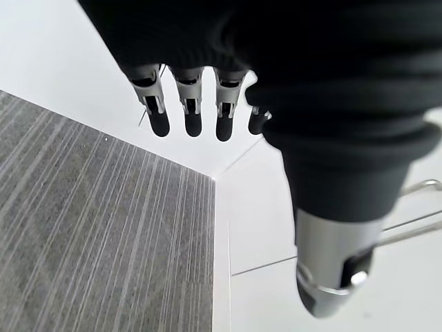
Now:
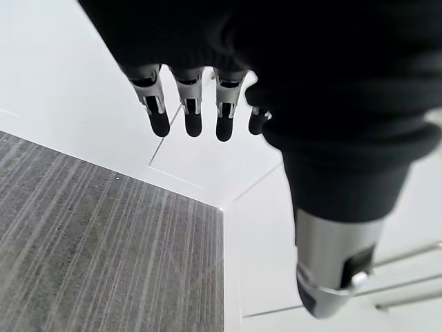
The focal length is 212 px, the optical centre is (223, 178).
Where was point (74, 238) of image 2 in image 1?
[61, 194]
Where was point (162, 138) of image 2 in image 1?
hidden
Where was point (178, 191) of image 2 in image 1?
[169, 158]
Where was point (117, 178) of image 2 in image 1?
[106, 139]
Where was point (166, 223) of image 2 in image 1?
[157, 187]
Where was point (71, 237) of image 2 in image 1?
[58, 193]
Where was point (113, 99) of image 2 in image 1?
[101, 47]
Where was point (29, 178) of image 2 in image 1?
[12, 131]
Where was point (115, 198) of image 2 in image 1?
[104, 158]
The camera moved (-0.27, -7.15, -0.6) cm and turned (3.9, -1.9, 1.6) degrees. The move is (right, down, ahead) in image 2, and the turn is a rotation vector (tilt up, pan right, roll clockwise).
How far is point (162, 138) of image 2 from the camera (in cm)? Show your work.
Same point in image 1: hidden, so can't triangulate
Estimated depth ≈ 66.5 cm
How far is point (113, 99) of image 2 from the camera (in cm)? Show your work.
Same point in image 1: (101, 47)
Lens distortion: small
With the camera's turn undone = (101, 47) rotated by (-3.9, 1.9, -1.6) degrees = (111, 71)
Parallax in y = 71 − 99 = -28 px
Pixels from centre = 71 − 178 = -107 px
Depth = (focal length × move down − pixels from centre × move ahead) ÷ parallax = (212 × (-7.15) − (-107) × (-0.6)) ÷ (-28) = (-1515.8 − 64.2) ÷ (-28) = -1580 ÷ (-28) = 56.4 cm
